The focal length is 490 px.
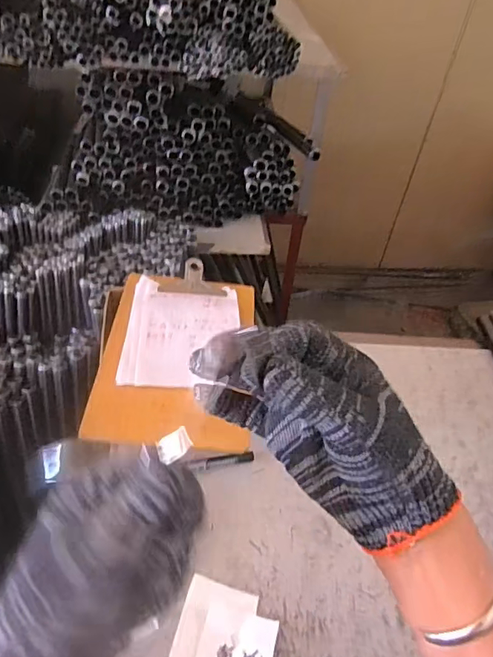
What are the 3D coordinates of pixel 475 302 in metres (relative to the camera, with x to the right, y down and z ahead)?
(1.000, -0.112, 2.131)

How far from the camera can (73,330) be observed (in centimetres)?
88.0

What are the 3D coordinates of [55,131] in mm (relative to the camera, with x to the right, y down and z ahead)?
(-564, -581, 1439)

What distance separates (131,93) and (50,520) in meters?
0.774

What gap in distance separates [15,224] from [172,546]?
82.7 cm

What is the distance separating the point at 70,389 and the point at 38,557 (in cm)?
63.1

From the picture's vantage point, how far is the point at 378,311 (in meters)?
2.368

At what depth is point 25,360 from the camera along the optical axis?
829 millimetres

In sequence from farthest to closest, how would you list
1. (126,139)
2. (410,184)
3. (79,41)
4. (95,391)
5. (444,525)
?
1. (410,184)
2. (126,139)
3. (79,41)
4. (95,391)
5. (444,525)

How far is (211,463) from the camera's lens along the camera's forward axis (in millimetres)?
647

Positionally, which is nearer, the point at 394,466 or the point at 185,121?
the point at 394,466

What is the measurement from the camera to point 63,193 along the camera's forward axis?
915 millimetres

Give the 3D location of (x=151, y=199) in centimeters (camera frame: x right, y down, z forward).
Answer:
(-19.7, -26.6, 100.8)

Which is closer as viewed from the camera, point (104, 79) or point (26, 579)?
point (26, 579)

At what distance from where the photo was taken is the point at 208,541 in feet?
1.936

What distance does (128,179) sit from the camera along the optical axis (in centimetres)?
97.3

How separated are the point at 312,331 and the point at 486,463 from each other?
22.59 inches

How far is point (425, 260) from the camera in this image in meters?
2.273

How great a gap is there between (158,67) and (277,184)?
345mm

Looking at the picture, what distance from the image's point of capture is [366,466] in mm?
246

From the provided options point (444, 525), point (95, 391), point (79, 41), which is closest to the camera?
point (444, 525)

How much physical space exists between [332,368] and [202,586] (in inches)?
15.08

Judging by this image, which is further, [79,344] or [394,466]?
[79,344]
